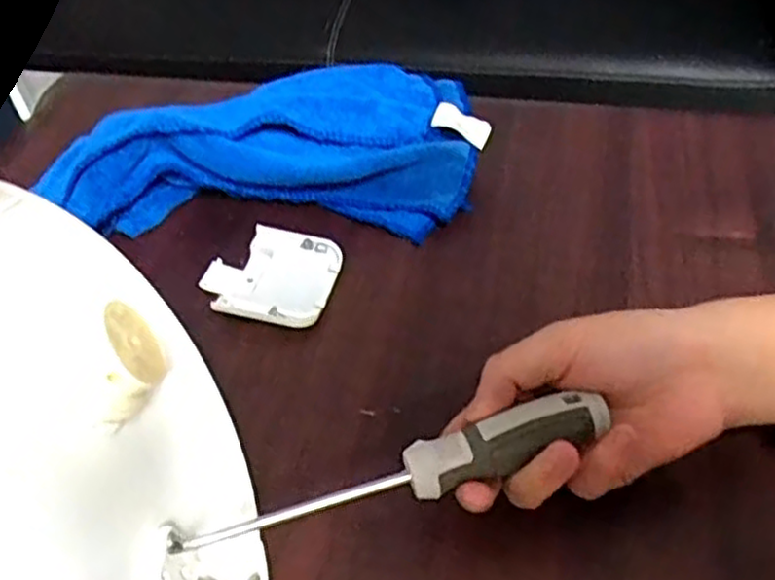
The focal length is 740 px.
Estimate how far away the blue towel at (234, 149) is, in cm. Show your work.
Edge pixels: (51, 163), (475, 172)
Actual size ≈ 29.0 cm
Size in pixels = √((475 - 51)² + (172 - 163)²) = 424 px
Depth = focal length · actual size / size in pixels = 740 · 29.0 / 424 = 50.6 cm
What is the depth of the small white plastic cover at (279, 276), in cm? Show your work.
Edge pixels: (211, 261), (333, 289)
Actual size ≈ 7.5 cm
Size in pixels = √((333 - 211)² + (289 - 261)²) = 125 px
Depth = focal length · actual size / size in pixels = 740 · 7.5 / 125 = 44.4 cm
